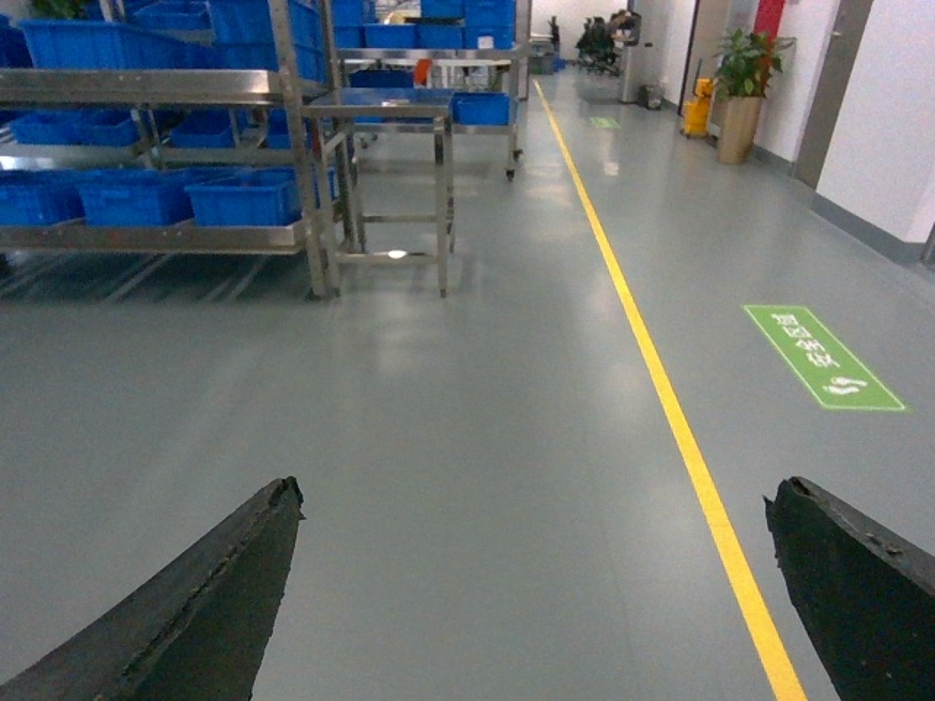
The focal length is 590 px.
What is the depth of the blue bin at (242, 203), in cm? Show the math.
Actual size ≈ 39.7 cm
Edges: (195, 213), (298, 192)
Apparent size = sqrt((298 - 195)^2 + (213 - 192)^2) = 105 px
Depth = focal length * actual size / apparent size = 590 * 39.7 / 105 = 223.1 cm
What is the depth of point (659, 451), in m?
1.680
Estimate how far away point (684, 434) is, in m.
1.745
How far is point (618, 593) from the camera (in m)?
1.274
